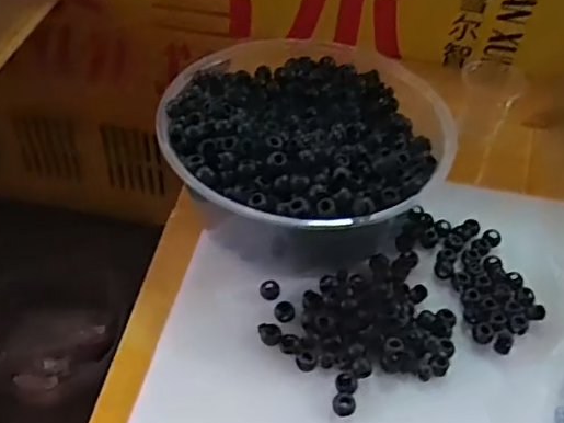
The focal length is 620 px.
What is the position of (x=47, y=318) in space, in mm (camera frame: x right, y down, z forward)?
(-423, 193, 1117)

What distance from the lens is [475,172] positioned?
0.72m

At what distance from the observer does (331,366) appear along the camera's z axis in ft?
1.53

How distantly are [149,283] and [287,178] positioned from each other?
0.494ft

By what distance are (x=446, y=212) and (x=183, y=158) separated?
0.847ft

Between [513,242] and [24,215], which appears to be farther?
[24,215]

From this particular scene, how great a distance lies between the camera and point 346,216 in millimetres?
450

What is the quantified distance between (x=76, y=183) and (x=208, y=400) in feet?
2.86

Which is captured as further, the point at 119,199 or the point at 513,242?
the point at 119,199

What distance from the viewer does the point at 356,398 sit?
0.46m

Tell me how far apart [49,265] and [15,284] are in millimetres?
74

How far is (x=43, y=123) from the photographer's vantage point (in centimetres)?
117.7

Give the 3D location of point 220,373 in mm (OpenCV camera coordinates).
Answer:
(-46, 120, 460)

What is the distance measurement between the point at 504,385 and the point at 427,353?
0.205 ft

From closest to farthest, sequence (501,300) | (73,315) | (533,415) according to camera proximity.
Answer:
(533,415) → (501,300) → (73,315)

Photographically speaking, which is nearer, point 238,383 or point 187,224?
point 238,383

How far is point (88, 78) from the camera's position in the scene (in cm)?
91.8

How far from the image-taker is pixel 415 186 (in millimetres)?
477

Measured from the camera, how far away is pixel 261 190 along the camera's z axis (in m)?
0.47

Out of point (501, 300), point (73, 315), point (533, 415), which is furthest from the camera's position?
point (73, 315)

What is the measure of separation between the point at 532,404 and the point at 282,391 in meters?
0.19

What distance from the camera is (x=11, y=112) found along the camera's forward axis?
1158 mm

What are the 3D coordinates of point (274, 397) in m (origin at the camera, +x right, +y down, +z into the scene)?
(-0.006, 0.137, 0.456)
